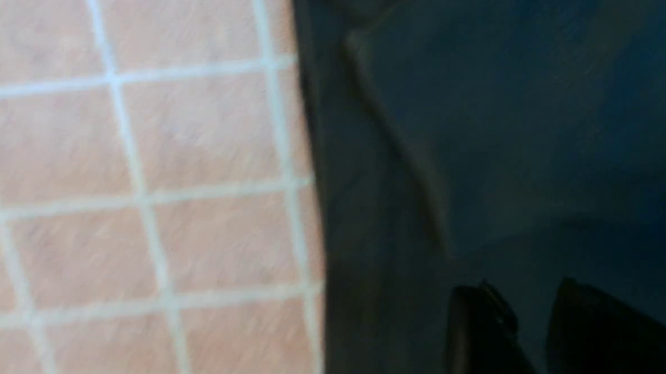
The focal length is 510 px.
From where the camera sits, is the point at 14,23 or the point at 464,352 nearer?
the point at 464,352

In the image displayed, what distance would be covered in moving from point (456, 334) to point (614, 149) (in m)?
0.101

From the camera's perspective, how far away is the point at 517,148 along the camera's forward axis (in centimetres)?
16.8

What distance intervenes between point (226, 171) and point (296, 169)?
23 millimetres

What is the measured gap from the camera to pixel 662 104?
0.166 metres

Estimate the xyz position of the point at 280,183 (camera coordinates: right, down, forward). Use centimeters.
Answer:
(-1.7, -0.1, 16.8)

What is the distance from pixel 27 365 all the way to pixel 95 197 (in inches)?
2.78

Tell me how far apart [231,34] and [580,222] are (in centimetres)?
13.0

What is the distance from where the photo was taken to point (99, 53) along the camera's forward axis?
0.156 metres

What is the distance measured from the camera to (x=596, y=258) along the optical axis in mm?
178

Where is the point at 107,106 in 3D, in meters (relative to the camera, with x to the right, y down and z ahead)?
(-0.071, -0.025, 0.160)

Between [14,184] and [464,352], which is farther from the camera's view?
[14,184]

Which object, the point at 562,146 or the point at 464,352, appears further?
the point at 562,146

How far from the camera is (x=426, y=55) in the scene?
6.34 inches

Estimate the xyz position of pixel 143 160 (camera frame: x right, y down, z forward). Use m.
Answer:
(-0.061, -0.009, 0.165)

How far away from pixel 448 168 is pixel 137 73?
0.338 feet

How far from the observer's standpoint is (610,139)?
0.551 ft

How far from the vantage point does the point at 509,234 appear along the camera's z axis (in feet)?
0.577

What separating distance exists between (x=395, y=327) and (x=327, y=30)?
10.4cm

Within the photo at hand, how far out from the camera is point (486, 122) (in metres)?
0.166

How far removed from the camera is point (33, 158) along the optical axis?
0.163 metres
